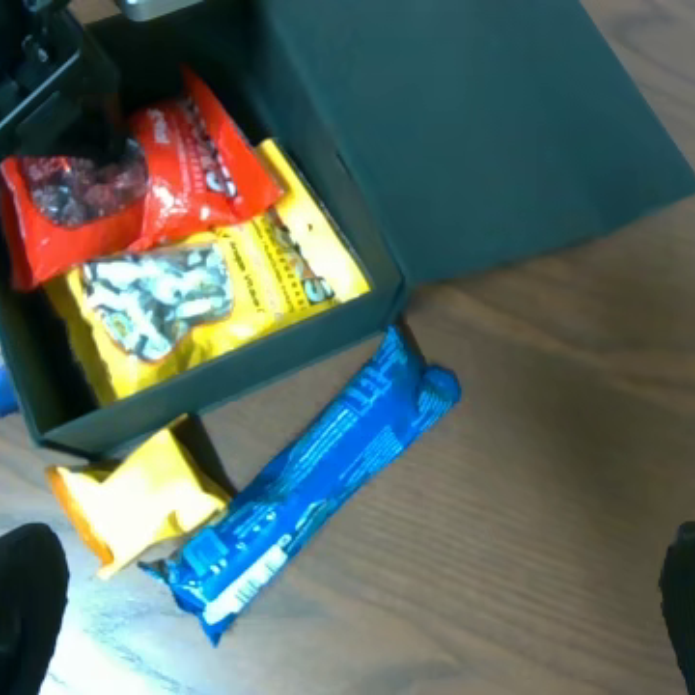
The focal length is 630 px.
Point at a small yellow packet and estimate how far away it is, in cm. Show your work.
Pixel: (139, 504)
Endpoints: (73, 526), (192, 462)
Apparent span = sqrt((192 - 73)**2 + (526 - 462)**2) = 135 px
True span ~ 6.6 cm
Distance from the camera = focal length * true span / apparent span = 630 * 6.6 / 135 = 30.8 cm
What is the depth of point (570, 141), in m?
0.411
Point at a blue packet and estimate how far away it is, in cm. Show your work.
Pixel: (402, 394)
Endpoints: (180, 605), (425, 367)
Apparent span = sqrt((425 - 180)**2 + (605 - 367)**2) = 342 px
True span ~ 16.8 cm
Distance from the camera = focal length * true span / apparent span = 630 * 16.8 / 342 = 30.9 cm
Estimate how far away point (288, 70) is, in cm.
33.3
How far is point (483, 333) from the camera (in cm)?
37.7
